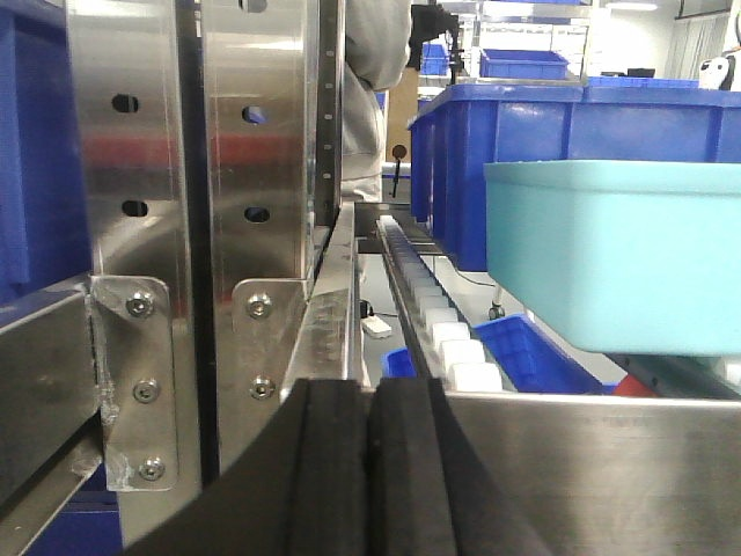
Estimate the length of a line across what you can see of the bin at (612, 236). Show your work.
Real size ≈ 10.7 cm
Opposite edges: (612, 161), (612, 352)
Apparent size = 352 - 161 = 191 px
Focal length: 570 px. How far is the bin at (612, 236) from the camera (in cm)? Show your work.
Depth = focal length × real size / apparent size = 570 × 10.7 / 191 = 31.9 cm
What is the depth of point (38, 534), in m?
0.276
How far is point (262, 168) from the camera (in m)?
0.270
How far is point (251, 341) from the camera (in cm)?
30.5
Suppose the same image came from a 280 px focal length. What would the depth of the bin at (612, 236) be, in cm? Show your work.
Depth = focal length × real size / apparent size = 280 × 10.7 / 191 = 15.7 cm
